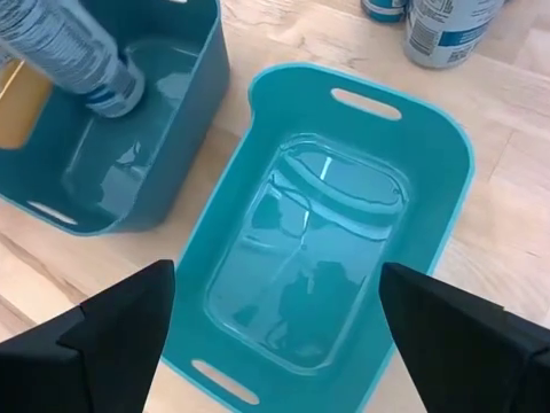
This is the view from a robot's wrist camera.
- To bring the blue-marked can at (384, 16) within the gripper's grasp, should the gripper travel toward the camera image's right side?
- Yes
- Suppose two grippers wait at opposite side edges of the image. Which one, right or left, has the shorter reach to the blue-marked can at (384, 16)?
- Right
